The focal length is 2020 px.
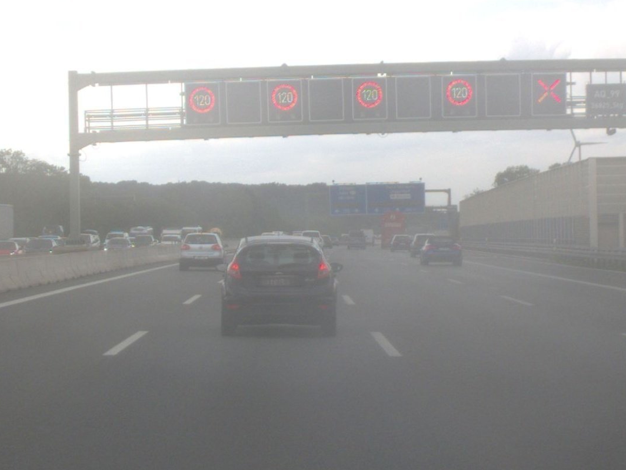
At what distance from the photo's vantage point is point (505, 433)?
15.4 meters

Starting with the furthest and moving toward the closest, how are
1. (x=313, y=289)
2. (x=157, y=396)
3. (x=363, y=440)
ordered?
(x=313, y=289)
(x=157, y=396)
(x=363, y=440)

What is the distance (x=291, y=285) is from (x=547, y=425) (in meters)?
11.4

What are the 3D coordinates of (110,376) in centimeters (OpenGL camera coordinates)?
(-213, -148, -2116)

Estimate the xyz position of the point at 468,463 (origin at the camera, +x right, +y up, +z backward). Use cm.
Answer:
(102, -149, -1328)

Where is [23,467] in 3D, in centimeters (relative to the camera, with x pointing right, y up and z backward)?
(-189, -150, -1311)

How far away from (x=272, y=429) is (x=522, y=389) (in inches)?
194

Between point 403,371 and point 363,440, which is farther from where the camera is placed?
point 403,371

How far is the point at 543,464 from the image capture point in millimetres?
13323

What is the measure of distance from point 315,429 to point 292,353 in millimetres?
9743

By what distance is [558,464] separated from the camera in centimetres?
1339

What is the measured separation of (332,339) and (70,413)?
37.2 feet

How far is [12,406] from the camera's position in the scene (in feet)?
57.3

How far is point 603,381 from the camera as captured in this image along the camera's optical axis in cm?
2076

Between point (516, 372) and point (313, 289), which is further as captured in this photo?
point (313, 289)

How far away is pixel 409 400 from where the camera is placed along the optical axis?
18.4 m

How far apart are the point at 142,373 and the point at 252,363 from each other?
240 cm

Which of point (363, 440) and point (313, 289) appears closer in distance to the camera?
point (363, 440)

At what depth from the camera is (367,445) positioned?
14.4 metres

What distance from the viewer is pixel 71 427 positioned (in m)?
15.5

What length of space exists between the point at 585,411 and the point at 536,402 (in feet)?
3.18

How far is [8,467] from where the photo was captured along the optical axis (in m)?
13.1

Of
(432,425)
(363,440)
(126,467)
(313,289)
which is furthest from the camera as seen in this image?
(313,289)
